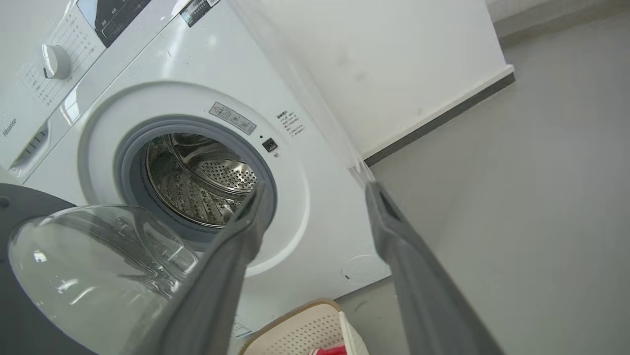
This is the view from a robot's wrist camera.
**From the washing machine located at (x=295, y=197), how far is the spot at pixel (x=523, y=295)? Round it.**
49 cm

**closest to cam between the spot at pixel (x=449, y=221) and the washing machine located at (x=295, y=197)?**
the washing machine located at (x=295, y=197)

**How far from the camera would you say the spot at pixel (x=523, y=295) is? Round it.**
45 cm

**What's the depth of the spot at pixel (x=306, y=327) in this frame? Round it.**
59 cm

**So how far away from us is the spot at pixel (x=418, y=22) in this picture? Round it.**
86 cm

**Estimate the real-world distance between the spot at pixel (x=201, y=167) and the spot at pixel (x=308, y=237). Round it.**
55 cm

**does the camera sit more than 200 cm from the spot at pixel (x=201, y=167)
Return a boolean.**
false

